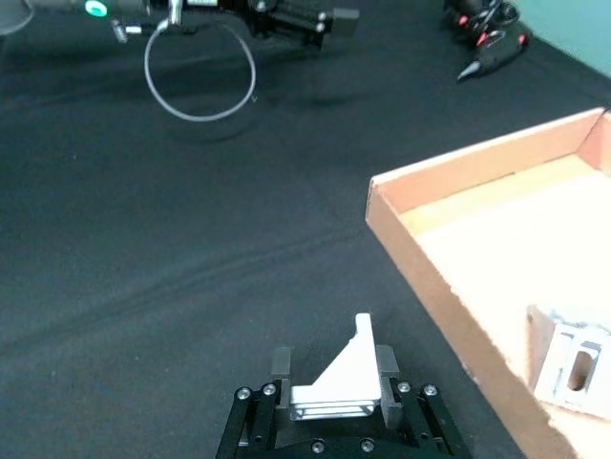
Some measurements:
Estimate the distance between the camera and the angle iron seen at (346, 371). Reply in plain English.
Close to 14.9 centimeters.

